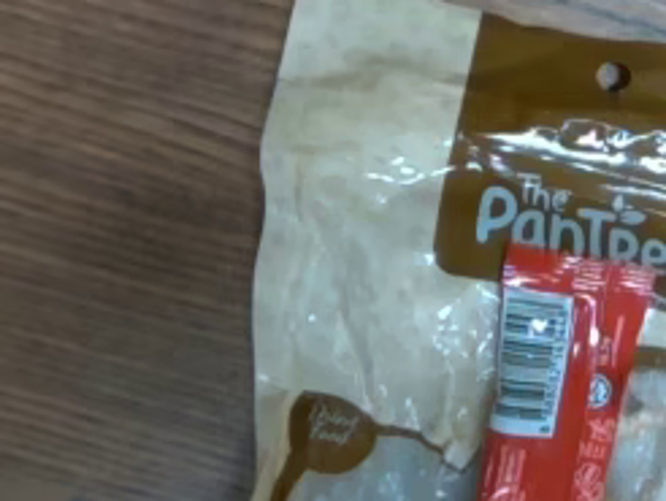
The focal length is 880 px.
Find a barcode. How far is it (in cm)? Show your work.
Location: (537, 312)
Opposite edges: (525, 433), (539, 293)
Size in the image = √((539 − 525)² + (433 − 293)²) = 141 px
Actual size ≈ 3.2 cm
Distance from the camera = focal length × actual size / size in the image = 880 × 3.2 / 141 = 20.0 cm
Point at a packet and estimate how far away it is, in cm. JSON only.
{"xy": [472, 131], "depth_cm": 20.3}
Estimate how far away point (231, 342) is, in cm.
23.1
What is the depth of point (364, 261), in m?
0.204
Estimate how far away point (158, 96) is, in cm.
21.8
